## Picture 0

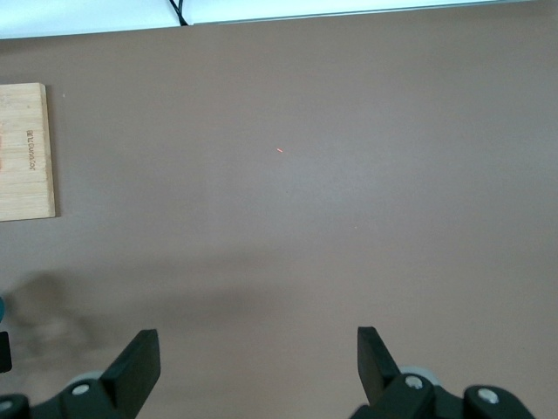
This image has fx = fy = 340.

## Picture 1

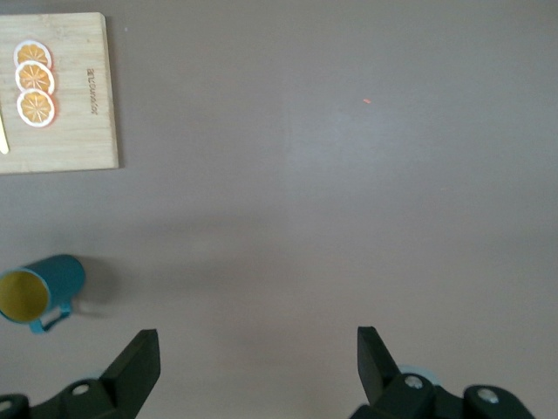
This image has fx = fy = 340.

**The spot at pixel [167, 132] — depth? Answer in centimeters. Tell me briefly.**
Maybe 55.0 centimeters.

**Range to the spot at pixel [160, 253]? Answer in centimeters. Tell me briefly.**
57.1 centimeters from the camera.

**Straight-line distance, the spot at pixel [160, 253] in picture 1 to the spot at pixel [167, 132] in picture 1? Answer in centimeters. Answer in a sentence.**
That's roughly 20.3 centimeters.

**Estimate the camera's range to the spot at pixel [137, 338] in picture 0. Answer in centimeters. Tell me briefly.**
Somewhere near 13.6 centimeters.

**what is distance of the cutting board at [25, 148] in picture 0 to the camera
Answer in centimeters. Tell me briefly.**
About 58.5 centimeters.

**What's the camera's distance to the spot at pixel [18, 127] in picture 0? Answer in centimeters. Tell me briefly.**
Maybe 58.4 centimeters.

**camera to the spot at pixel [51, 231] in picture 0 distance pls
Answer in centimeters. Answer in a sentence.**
The camera is 60.4 centimeters from the spot at pixel [51, 231] in picture 0.

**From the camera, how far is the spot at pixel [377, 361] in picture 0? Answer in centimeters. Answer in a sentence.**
That's 11.8 centimeters.

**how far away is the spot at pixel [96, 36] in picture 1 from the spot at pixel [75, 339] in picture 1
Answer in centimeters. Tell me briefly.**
approx 50.4 centimeters

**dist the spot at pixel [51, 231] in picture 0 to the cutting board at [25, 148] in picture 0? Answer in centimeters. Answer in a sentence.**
It comes to 15.0 centimeters.

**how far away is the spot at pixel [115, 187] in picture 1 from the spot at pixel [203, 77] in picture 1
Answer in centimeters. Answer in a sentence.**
I'd say 23.3 centimeters.

